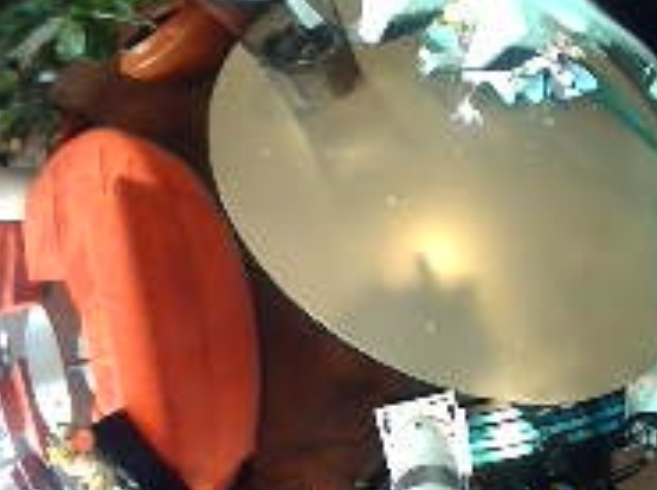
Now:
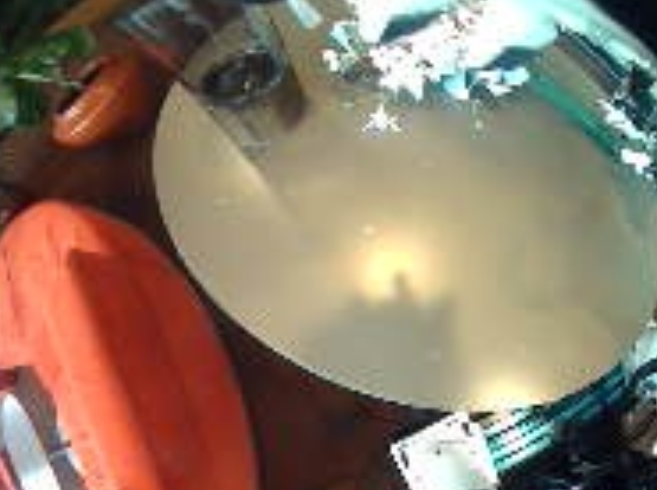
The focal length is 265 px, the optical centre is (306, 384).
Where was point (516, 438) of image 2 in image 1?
[500, 436]
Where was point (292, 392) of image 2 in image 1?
[307, 350]
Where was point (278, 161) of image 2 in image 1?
[324, 125]
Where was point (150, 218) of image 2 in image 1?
[199, 157]
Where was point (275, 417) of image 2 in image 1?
[285, 370]
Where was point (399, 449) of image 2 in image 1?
[383, 414]
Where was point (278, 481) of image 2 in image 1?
[275, 431]
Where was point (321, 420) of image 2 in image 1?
[328, 383]
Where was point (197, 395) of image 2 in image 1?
[215, 333]
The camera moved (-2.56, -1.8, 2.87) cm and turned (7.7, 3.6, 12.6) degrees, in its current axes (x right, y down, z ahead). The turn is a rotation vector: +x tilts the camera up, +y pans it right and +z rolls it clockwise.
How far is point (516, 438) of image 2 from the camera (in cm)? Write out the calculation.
Match in image 1: (500, 436)
Lens distortion: too large to triangulate
Estimated depth ≈ 34.6 cm
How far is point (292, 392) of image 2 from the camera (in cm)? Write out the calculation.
Match in image 1: (307, 350)
Lens distortion: small
Corrected for the turn = (307, 350) rotated by (-7.7, -3.6, -12.6) degrees = (287, 388)
Parallax in x = 287 − 292 = -5 px, too small to triangulate
Estimated depth ≈ 108.4 cm
